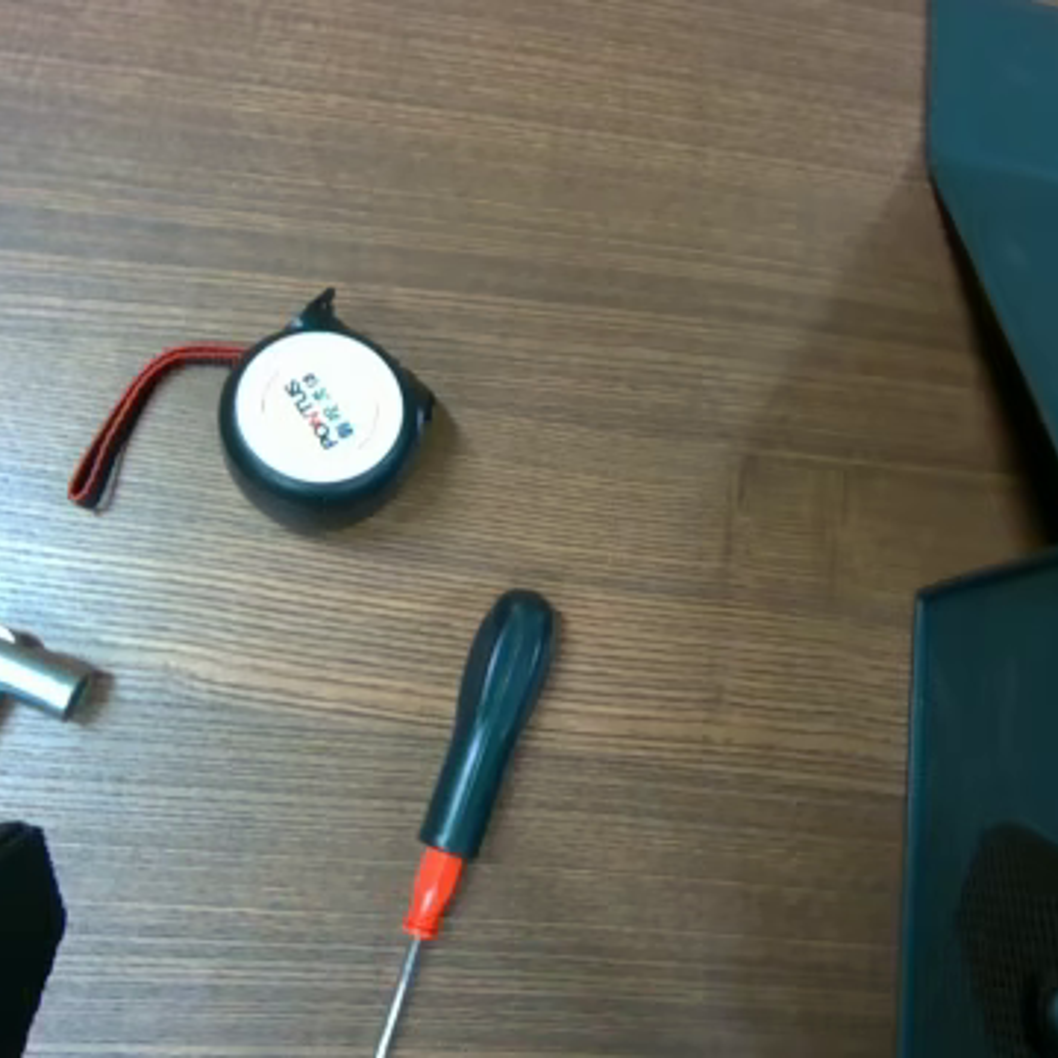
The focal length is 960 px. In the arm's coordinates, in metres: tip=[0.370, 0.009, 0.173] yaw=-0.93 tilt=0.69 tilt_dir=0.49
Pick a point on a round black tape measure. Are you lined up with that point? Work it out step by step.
Round black tape measure: pixel (327, 412)
Where the gripper would land if it went straight down: (430, 794)
Gap right in the picture ~ -0.032 m
Gap up in the picture ~ 0.100 m
Picture right, in the arm's axes = (cos(yaw), sin(yaw)) = (cos(-0.93), sin(-0.93)) = (0.598, -0.802)
Picture up, in the arm's axes = (-sin(yaw), cos(yaw)) = (0.802, 0.598)
Move = gap right * picture right + gap up * picture up = -0.032 * (0.598, -0.802) + 0.100 * (0.802, 0.598) = (0.061, 0.085) m
Goal = tip + move = (0.370, 0.009) + (0.061, 0.085) = (0.431, 0.094) m
Length of the move = sqrt(0.061**2 + 0.085**2) = 0.105 m
Lined up (within 0.02 m)? 0.105 >= 0.02, so no
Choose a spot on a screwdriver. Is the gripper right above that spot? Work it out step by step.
Screwdriver: pixel (509, 650)
Where the gripper would land if it went straight down: (430, 794)
Gap right in the picture ~ 0.020 m
Gap up in the picture ~ 0.040 m
Picture right, in the arm's axes = (cos(yaw), sin(yaw)) = (cos(-0.93), sin(-0.93)) = (0.598, -0.802)
Picture up, in the arm's axes = (-sin(yaw), cos(yaw)) = (0.802, 0.598)
Move = gap right * picture right + gap up * picture up = 0.020 * (0.598, -0.802) + 0.040 * (0.802, 0.598) = (0.044, 0.008) m
Goal = tip + move = (0.370, 0.009) + (0.044, 0.008) = (0.414, 0.017) m
Length of the move = sqrt(0.044**2 + 0.008**2) = 0.045 m
Lined up (within 0.02 m)? 0.045 >= 0.02, so no
